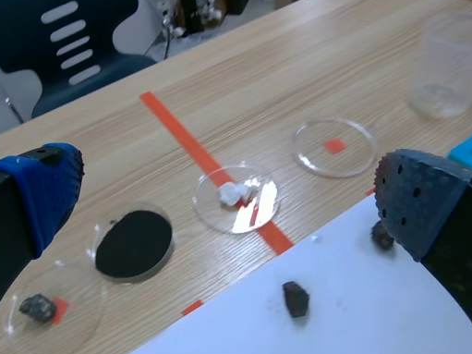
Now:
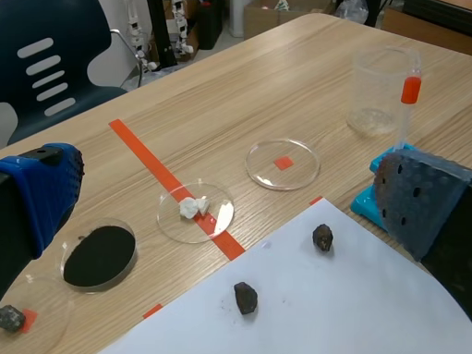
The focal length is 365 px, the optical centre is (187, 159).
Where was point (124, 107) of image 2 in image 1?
[153, 79]
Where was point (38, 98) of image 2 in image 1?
[62, 66]
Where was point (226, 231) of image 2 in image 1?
[272, 221]
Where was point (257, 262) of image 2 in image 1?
[307, 258]
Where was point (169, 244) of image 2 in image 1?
[208, 233]
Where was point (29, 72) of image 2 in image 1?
[53, 38]
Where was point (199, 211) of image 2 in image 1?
[241, 198]
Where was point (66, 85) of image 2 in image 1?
[90, 52]
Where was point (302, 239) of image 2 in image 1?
[358, 235]
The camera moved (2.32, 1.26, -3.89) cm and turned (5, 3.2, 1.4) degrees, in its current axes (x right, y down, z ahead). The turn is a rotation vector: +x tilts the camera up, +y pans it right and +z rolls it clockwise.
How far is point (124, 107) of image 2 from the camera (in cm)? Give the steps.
In image 1: (153, 79)
Lens distortion: small
Corrected for the turn = (153, 79) rotated by (-5, -3.2, -1.4) degrees = (131, 113)
Shift in x = 131 - 124 = 7 px, too small to triangulate
Depth ~ 60.7 cm
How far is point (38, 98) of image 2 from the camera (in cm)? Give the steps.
In image 1: (62, 66)
Lens distortion: small
Corrected for the turn = (62, 66) rotated by (-5, -3.2, -1.4) degrees = (39, 101)
Shift in y = 101 - 98 = 3 px, too small to triangulate
Depth ~ 112.1 cm
